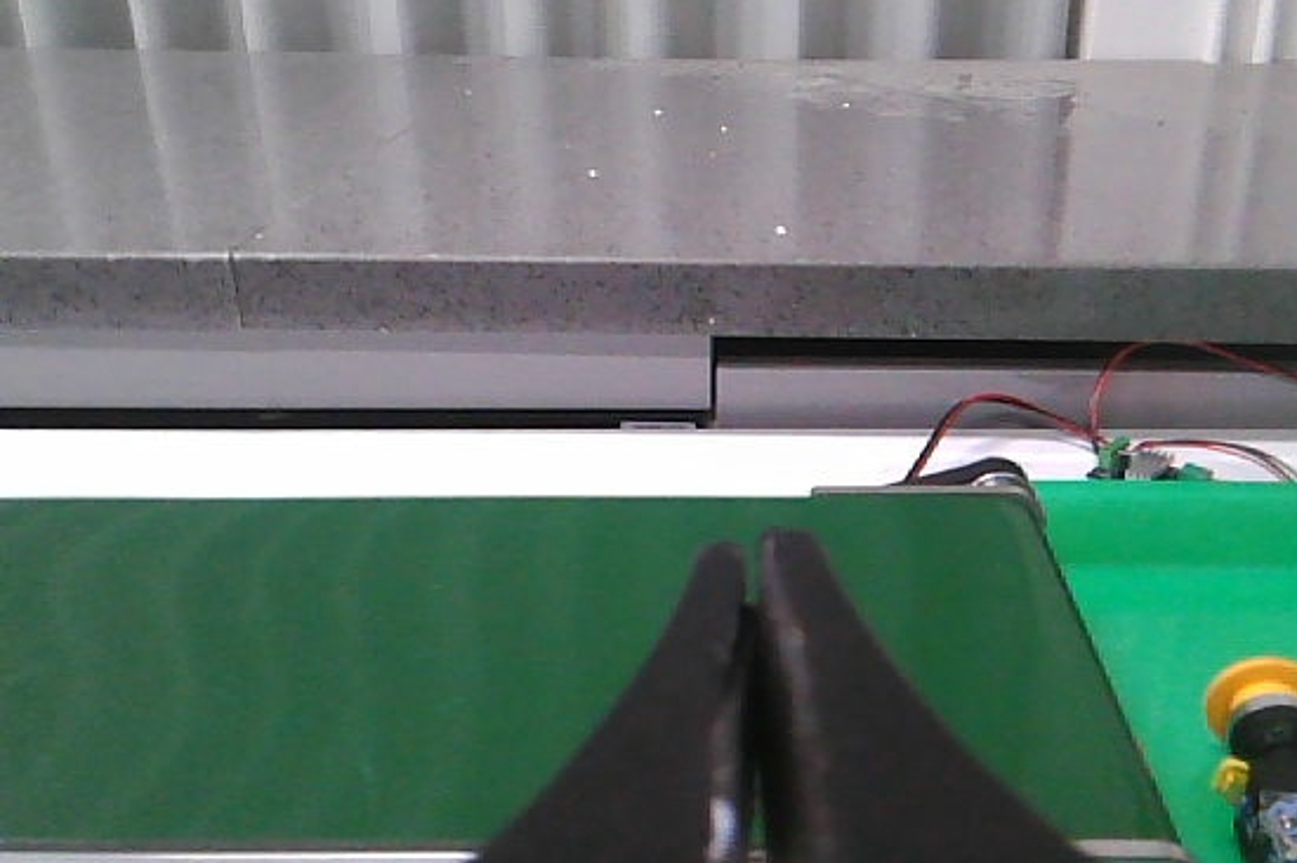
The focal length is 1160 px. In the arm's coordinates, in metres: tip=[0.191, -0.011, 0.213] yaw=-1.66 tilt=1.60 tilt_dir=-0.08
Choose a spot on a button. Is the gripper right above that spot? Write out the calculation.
Button: pixel (1286, 765)
Spot straight below the gripper: below the picture
Error right in the picture ~ 0.148 m
Error up in the picture ~ 0.181 m
Picture right, in the arm's axes = (cos(yaw), sin(yaw)) = (cos(-1.66), sin(-1.66)) = (-0.089, -0.996)
Picture up, in the arm's axes = (-sin(yaw), cos(yaw)) = (0.996, -0.089)
Move = error right * picture right + error up * picture up = 0.148 * (-0.089, -0.996) + 0.181 * (0.996, -0.089) = (0.167, -0.164) m
New position = tip + move = (0.191, -0.011) + (0.167, -0.164) = (0.358, -0.175) m
Length of the move = sqrt(0.167**2 + (-0.164)**2) = 0.234 m
Lined up (within 0.02 m)? 0.234 >= 0.02, so no
